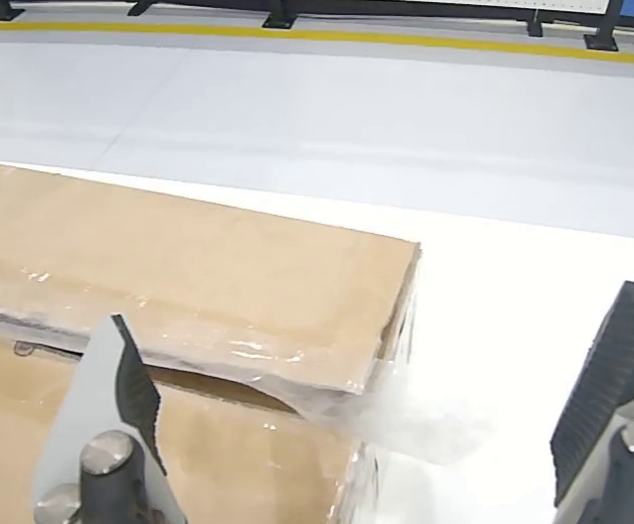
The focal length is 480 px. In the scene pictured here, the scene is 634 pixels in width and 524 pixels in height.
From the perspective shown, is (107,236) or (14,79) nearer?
(107,236)

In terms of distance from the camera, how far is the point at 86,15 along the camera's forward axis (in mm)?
2522

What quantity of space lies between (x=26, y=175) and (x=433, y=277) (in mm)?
323

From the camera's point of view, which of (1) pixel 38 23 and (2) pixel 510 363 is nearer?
(2) pixel 510 363

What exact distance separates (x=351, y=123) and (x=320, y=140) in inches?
5.71

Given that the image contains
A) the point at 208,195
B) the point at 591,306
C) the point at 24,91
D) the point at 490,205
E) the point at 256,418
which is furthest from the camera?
the point at 24,91

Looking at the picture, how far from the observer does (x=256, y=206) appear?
54.0cm

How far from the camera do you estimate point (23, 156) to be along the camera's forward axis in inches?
71.10

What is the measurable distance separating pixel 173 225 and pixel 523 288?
1.007 ft

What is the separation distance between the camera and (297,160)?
1667 mm

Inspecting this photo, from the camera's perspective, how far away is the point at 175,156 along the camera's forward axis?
1738 mm

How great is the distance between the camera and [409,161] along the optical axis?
63.75 inches

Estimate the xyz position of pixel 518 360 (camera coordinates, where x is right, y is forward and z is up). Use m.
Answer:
(0.165, 0.385, -0.087)

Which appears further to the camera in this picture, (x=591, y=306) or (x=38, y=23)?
(x=38, y=23)

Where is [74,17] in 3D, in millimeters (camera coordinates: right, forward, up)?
(-1189, 2516, 1177)

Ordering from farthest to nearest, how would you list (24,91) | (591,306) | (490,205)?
(24,91) → (490,205) → (591,306)

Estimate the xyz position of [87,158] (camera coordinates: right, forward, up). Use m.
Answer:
(-0.786, 1.771, 0.336)

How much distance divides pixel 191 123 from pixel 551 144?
1.303 meters

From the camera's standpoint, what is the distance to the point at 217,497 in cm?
19.2

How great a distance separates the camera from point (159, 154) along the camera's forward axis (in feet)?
5.745

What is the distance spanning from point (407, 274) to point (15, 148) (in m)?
1.972

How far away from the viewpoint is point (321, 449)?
7.86 inches

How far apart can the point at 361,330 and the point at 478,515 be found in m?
0.191
